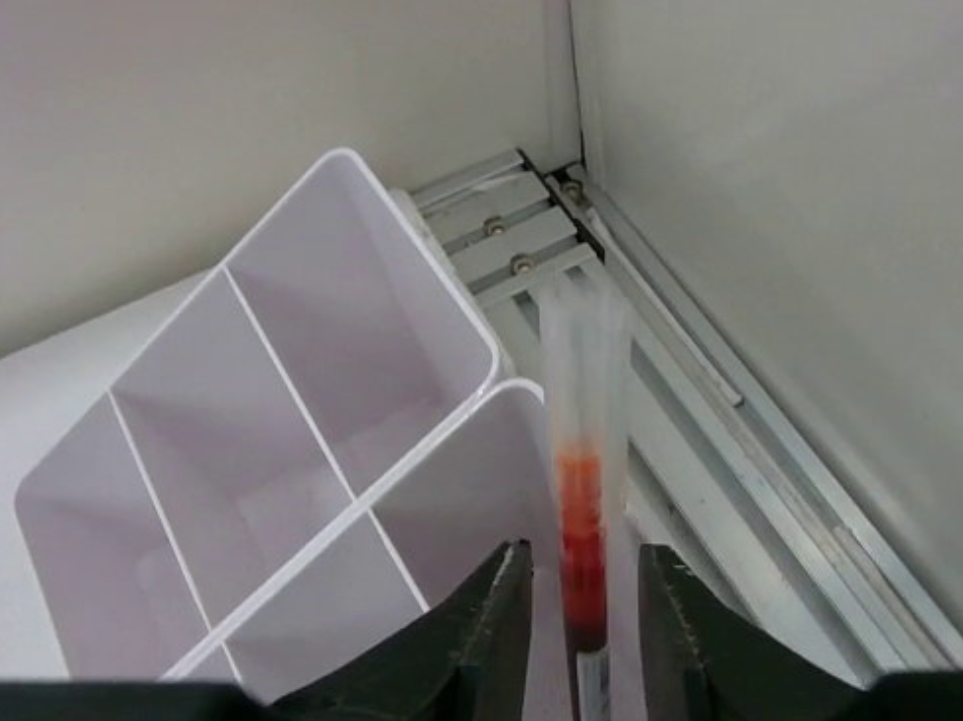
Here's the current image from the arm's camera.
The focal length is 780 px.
<question>How far would the fingers have to move in a straight line to touch the glossy white plastic organiser box at pixel (392, 318) (inches)? A rough figure will do. Don't use digits.</question>
<answer>Six inches</answer>
